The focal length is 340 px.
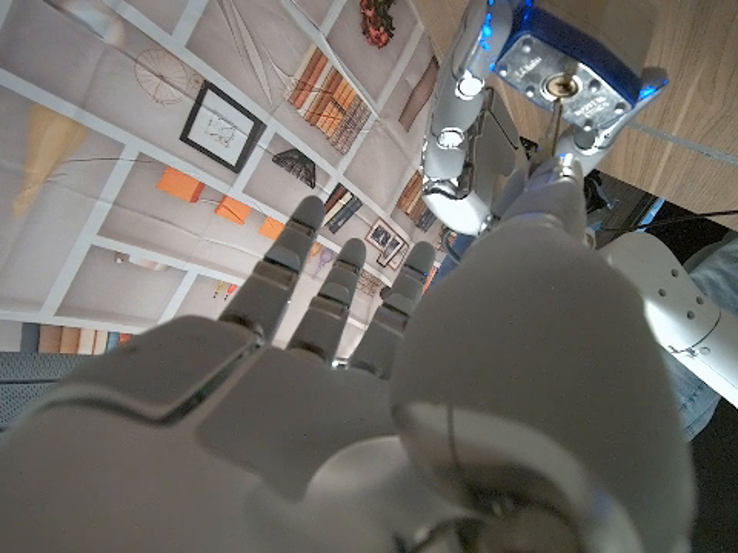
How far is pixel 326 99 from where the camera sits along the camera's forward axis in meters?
0.680

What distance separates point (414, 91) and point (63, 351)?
33.20 inches

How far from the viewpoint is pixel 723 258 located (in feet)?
4.123

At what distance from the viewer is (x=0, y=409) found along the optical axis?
1.181 m

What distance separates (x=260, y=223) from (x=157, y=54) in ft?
0.984

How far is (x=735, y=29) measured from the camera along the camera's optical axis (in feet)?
1.147

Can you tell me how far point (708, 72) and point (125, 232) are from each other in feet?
2.804

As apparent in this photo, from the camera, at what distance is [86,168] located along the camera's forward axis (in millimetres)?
519

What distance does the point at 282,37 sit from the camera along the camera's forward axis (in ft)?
1.903

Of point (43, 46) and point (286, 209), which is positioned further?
point (286, 209)

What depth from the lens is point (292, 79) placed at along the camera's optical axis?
625 mm

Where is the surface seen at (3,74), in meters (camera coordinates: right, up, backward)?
(-0.424, 0.217, -0.432)

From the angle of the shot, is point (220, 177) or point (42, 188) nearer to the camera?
point (42, 188)

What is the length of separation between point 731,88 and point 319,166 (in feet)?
2.123

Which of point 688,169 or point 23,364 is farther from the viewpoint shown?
point 23,364

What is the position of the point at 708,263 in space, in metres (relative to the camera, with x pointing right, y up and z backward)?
(1.372, 0.048, -1.312)

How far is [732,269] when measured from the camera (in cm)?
121.4
